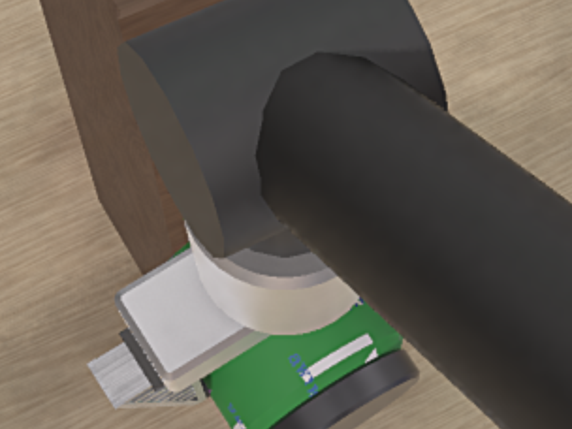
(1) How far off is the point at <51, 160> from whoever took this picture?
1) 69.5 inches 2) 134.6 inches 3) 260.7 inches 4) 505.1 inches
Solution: 1
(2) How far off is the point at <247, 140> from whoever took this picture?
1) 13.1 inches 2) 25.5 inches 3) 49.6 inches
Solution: 1
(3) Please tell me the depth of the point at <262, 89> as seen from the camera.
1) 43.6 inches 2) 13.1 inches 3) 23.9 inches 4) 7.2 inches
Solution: 2
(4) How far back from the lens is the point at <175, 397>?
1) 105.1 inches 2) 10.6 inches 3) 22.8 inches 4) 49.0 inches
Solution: 3
